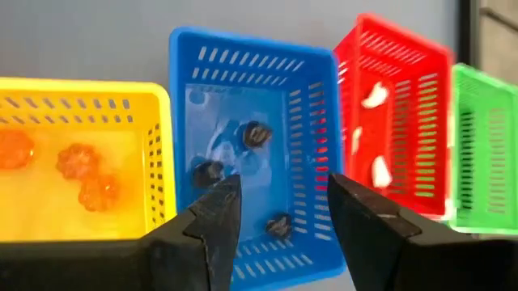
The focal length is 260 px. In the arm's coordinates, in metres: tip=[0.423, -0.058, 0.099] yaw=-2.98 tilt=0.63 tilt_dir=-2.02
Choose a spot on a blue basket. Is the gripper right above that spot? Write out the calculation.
Blue basket: at (252, 153)
Going straight down, the gripper lands at: (221, 187)
Gap right in the image ≈ 0.025 m
Gap up in the image ≈ 0.026 m
Image right, in the arm's axes = (cos(yaw), sin(yaw)) = (cos(-2.98), sin(-2.98)) = (-0.987, -0.161)
Image up, in the arm's axes = (-sin(yaw), cos(yaw)) = (0.161, -0.987)
Move = gap right · image right + gap up · image up = 0.025 · (-0.987, -0.161) + 0.026 · (0.161, -0.987) = (-0.020, -0.030) m
Target = tip + move = (0.423, -0.058) + (-0.020, -0.030) = (0.403, -0.088) m
Length of the move = √((-0.020)² + (-0.030)²) = 0.036 m
Lined up (within 0.02 m)? 0.036 ≥ 0.02, so no
